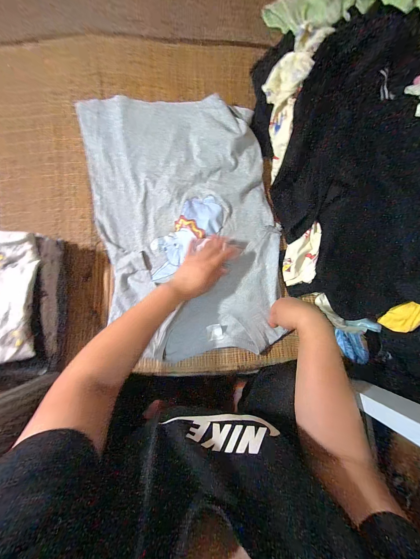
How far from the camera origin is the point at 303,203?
0.475 meters

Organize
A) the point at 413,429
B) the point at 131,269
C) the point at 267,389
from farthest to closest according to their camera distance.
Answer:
1. the point at 131,269
2. the point at 267,389
3. the point at 413,429

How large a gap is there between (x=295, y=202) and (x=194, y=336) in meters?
0.377

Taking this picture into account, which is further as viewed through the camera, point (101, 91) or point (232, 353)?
point (101, 91)

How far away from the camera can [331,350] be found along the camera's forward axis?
0.995 ft

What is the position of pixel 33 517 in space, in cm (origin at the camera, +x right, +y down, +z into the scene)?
(-16.5, 22.5, 19.5)

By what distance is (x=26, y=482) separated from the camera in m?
0.200

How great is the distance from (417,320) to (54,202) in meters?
0.748

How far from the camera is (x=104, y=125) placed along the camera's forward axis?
0.514m

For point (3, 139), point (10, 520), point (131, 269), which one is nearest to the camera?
point (10, 520)

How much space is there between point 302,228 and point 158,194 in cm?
34.1

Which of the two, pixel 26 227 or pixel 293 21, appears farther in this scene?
pixel 293 21

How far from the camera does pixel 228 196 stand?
508 millimetres

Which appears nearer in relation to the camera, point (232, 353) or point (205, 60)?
point (232, 353)

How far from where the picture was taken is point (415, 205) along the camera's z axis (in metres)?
0.326

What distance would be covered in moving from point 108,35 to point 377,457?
1062 millimetres

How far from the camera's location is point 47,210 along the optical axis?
0.511 metres

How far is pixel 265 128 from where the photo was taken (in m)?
0.520

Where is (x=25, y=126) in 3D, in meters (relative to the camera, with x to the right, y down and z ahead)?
(-0.446, -0.369, 0.542)

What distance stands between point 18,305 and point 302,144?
626 mm

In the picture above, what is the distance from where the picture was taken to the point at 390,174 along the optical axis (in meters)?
0.361

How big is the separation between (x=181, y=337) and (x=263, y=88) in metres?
0.582

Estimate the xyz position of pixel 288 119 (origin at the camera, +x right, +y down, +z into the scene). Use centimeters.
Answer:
(17.1, -34.5, 47.1)
